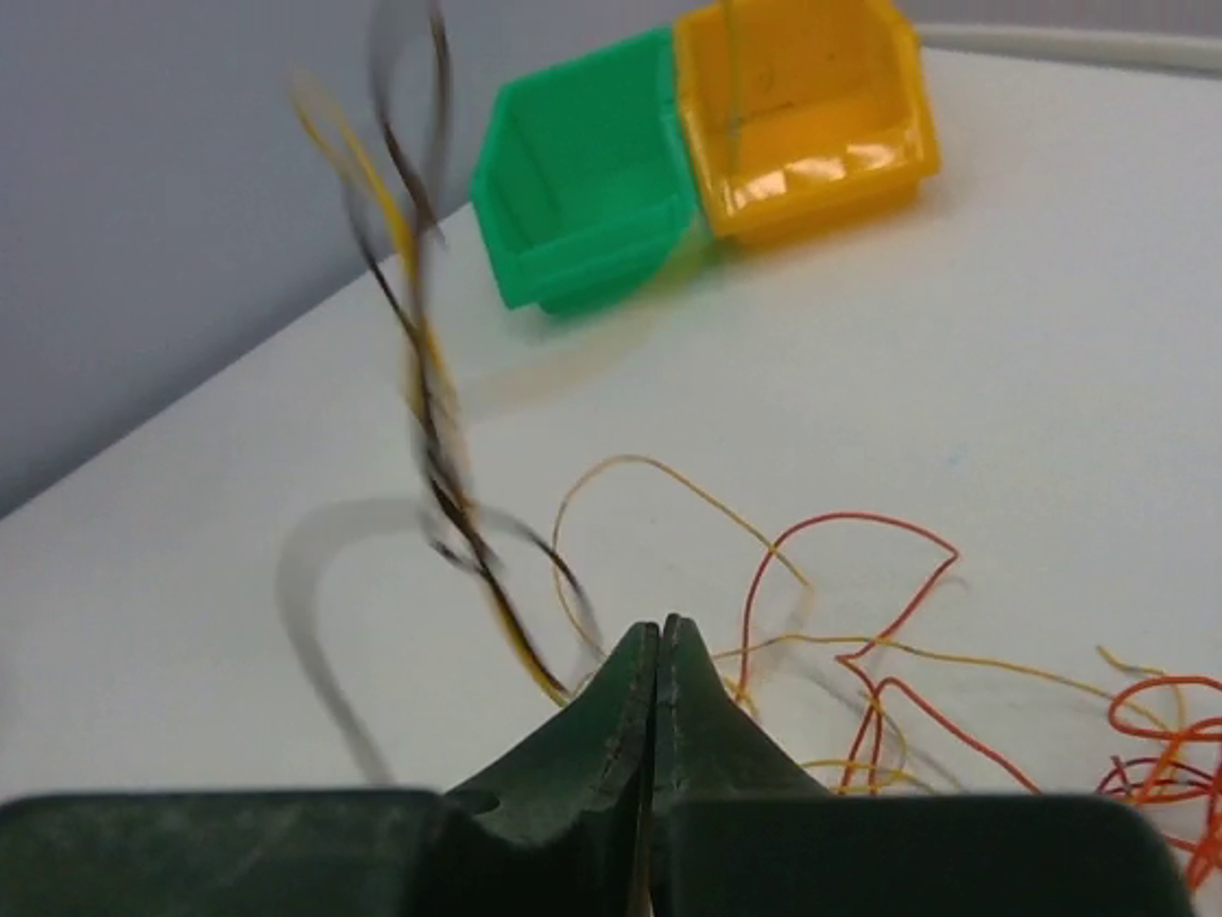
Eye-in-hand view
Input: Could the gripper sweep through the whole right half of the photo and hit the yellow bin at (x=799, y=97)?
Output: yes
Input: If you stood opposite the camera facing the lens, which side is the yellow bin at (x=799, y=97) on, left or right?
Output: left
